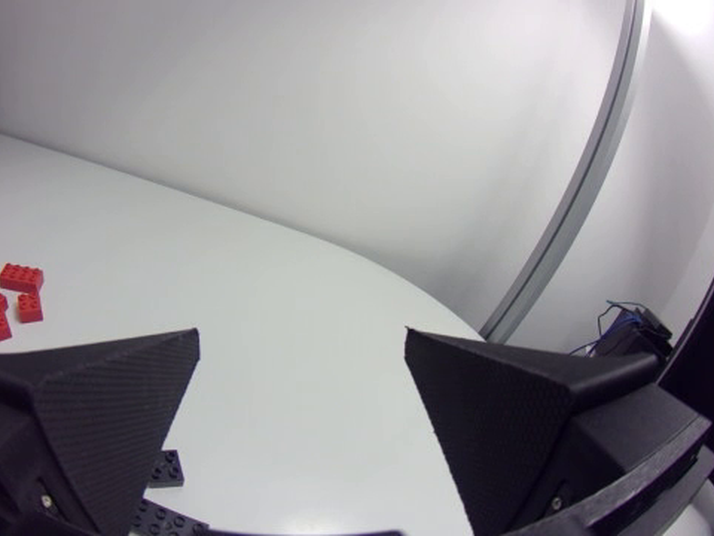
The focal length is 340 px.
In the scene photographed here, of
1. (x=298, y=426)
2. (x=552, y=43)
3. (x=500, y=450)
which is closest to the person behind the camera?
(x=500, y=450)

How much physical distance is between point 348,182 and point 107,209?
52.3 centimetres

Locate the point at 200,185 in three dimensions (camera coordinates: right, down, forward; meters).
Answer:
(-0.365, -0.194, 0.719)

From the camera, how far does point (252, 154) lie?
698mm

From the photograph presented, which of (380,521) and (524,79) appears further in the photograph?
(524,79)

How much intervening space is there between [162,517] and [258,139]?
701mm

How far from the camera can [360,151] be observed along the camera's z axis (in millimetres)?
722

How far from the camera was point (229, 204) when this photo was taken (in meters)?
0.752

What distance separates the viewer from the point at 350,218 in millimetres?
802

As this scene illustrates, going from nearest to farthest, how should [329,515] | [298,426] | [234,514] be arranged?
1. [234,514]
2. [329,515]
3. [298,426]

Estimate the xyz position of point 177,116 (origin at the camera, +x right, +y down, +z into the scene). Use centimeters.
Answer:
(-39.3, -34.0, 62.7)

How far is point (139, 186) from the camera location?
2.078ft

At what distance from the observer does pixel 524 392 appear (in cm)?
6.0

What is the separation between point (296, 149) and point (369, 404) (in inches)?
21.38

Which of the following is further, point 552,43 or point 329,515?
point 552,43

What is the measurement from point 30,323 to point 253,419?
11.39 inches

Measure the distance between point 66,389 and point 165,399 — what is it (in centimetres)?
4.2

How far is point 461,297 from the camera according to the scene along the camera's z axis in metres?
0.957

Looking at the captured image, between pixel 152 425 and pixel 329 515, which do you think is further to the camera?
pixel 329 515

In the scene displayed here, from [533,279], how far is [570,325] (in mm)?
607

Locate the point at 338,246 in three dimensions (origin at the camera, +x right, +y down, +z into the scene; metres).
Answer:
(-0.044, -0.051, 0.808)

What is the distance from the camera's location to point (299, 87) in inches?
25.00

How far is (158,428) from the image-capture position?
0.244 ft
